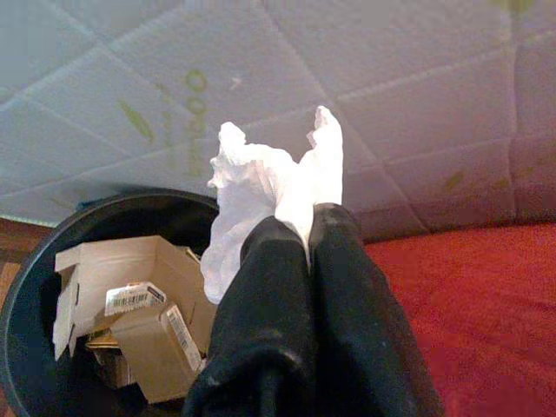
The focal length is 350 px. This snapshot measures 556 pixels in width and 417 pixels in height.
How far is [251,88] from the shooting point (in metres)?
0.247

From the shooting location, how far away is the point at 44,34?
211 mm

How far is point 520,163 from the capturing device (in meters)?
0.315

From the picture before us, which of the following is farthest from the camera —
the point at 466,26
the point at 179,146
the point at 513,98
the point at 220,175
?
the point at 179,146

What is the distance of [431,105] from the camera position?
0.812ft

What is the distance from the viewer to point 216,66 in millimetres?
227

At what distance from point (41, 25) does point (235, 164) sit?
17.9cm

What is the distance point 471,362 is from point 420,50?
186 mm

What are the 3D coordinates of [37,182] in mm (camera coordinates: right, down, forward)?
(-324, -31, 470)

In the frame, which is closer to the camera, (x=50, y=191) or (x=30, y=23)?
(x=30, y=23)

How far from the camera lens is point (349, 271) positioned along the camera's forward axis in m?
0.063

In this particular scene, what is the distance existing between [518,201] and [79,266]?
0.532 m

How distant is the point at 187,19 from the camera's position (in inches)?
7.59

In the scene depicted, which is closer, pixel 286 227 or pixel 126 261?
pixel 286 227

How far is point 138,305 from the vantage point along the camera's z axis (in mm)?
519

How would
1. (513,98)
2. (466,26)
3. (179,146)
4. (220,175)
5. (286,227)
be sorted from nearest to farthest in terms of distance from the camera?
1. (286,227)
2. (220,175)
3. (466,26)
4. (513,98)
5. (179,146)

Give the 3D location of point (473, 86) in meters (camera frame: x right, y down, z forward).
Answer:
(0.126, -0.076, 0.225)

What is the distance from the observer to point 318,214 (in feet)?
0.279

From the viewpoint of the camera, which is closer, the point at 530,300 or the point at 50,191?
the point at 530,300

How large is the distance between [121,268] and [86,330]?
106mm

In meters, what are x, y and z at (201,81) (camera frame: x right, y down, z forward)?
(-0.053, -0.086, 0.242)

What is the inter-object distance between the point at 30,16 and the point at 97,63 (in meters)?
0.041

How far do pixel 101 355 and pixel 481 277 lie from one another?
0.530m
